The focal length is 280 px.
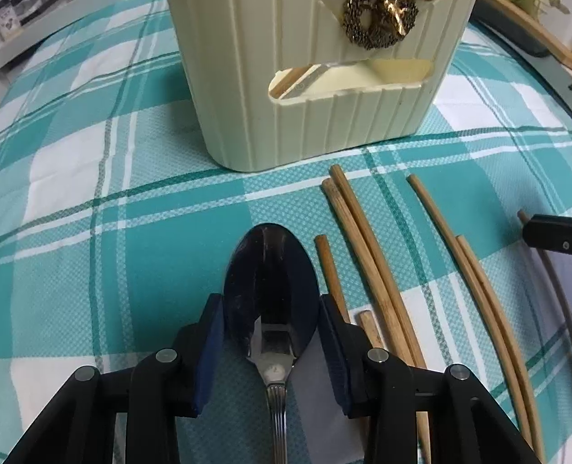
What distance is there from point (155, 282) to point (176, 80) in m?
0.173

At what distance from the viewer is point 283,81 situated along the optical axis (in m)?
0.118

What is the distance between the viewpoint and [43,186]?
154 mm

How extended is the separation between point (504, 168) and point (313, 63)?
180 millimetres

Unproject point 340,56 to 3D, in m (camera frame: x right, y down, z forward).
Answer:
(0.024, -0.075, 0.102)

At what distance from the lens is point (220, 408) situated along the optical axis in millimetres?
106

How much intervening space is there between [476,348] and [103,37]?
51.9 centimetres

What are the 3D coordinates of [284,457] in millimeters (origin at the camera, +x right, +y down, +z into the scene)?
(1, 98, 93)

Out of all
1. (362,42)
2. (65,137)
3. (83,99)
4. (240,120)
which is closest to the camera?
(362,42)

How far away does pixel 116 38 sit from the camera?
0.257m

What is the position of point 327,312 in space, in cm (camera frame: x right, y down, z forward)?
(1.6, 3.0, 10.2)

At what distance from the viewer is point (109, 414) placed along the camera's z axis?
58 millimetres

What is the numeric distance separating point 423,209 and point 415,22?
0.103m

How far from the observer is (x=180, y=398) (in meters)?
0.063

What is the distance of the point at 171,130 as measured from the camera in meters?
0.174

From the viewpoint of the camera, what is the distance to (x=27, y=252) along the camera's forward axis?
0.131 metres

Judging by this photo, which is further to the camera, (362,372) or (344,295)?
(344,295)

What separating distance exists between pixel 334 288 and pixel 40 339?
17.1 cm

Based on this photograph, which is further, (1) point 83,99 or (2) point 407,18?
(1) point 83,99

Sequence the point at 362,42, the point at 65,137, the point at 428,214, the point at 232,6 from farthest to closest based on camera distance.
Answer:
the point at 65,137
the point at 428,214
the point at 362,42
the point at 232,6

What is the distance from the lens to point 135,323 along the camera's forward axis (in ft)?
0.393

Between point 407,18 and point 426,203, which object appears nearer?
point 407,18

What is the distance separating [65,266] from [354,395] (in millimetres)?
165
